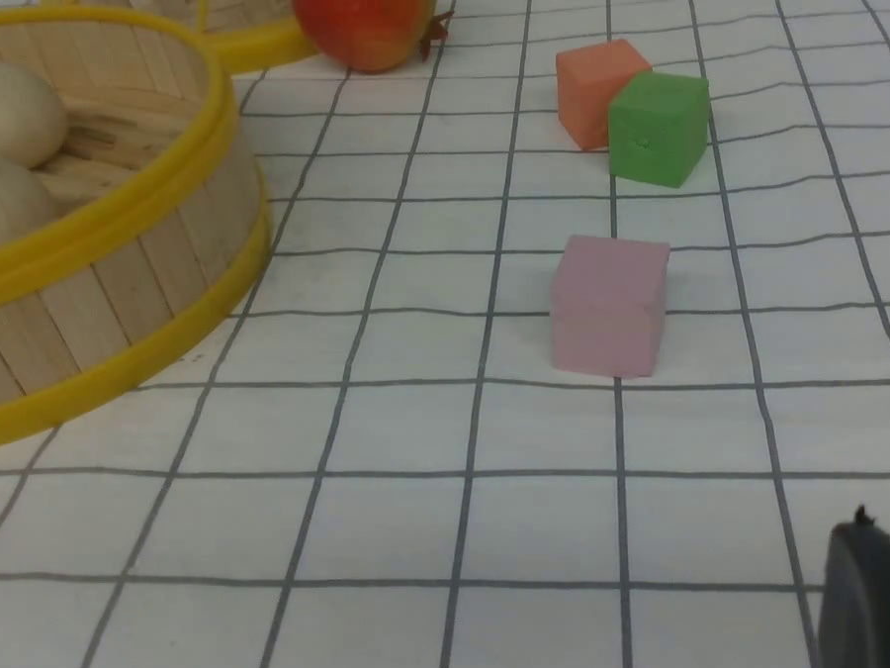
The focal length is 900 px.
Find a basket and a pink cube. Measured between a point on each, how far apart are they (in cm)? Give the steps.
Basket: at (31, 330), depth ≈ 30.3 cm
Pink cube: at (611, 270), depth ≈ 31.9 cm
Gap in the image plane ≈ 19.8 cm
Depth gap = 31.9 - 30.3 = 1.6 cm
Distance = √(gap in the image plane² + depth gap²) = √(19.8² + 1.6²) = 19.9 cm
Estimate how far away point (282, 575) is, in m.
0.281
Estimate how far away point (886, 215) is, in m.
0.392
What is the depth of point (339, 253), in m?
0.398
